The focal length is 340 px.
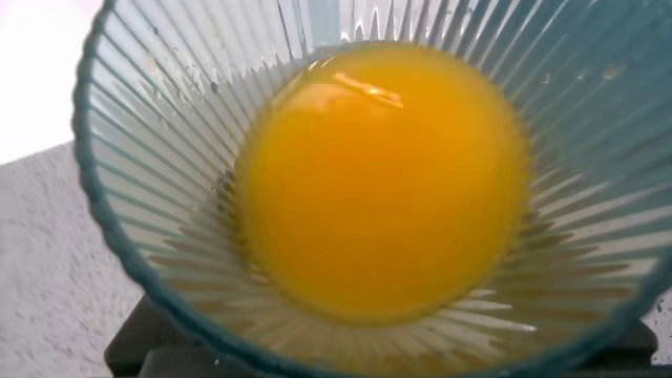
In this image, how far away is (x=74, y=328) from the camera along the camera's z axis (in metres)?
0.281

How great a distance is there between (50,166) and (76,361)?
0.206 meters

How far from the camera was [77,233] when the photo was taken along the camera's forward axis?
1.037 ft

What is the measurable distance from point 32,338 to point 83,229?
0.097 metres

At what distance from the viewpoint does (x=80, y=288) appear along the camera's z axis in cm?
29.4

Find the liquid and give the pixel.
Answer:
[383, 180]

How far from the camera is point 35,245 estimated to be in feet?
1.056

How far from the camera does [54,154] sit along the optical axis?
14.22 inches

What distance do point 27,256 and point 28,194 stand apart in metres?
0.070

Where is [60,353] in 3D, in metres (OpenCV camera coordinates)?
(-0.220, 0.136, 0.275)

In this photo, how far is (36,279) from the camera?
30.7 cm

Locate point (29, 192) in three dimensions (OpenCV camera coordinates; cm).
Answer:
(-31.1, 0.5, 34.9)

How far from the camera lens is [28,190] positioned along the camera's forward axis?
13.79 inches

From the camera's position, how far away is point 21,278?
311 mm
